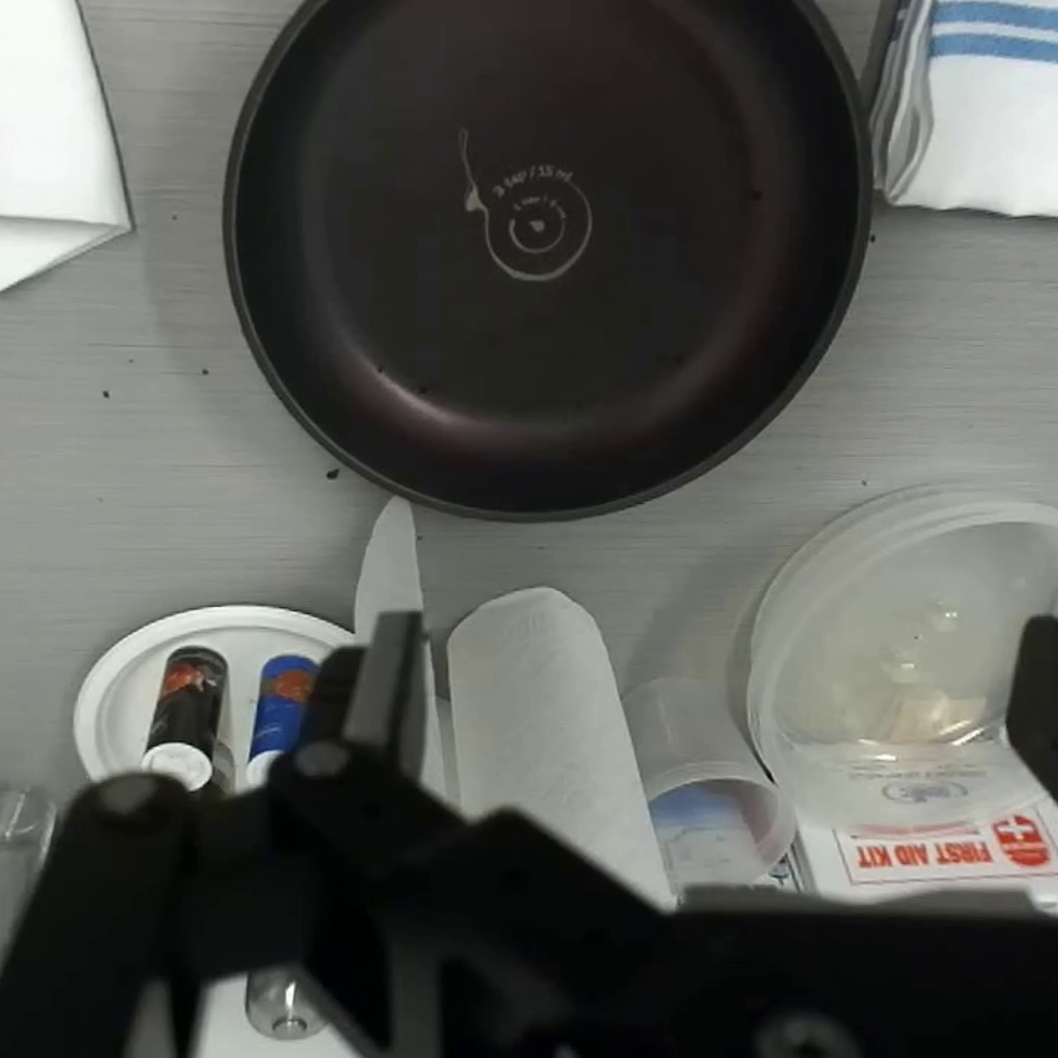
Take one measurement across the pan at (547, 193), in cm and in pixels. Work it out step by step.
Actual size ≈ 30.1 cm
Edges: (227, 260), (861, 260)
Size in the image = 861 - 227 = 634 px
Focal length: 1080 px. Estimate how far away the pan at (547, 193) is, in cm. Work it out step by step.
Distance from the camera = focal length · actual size / size in the image = 1080 · 30.1 / 634 = 51.3 cm
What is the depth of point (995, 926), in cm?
9.6
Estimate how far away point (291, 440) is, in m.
0.623
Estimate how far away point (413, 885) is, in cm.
9.3
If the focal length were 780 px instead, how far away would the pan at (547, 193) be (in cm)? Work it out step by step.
Distance from the camera = focal length · actual size / size in the image = 780 · 30.1 / 634 = 37.0 cm
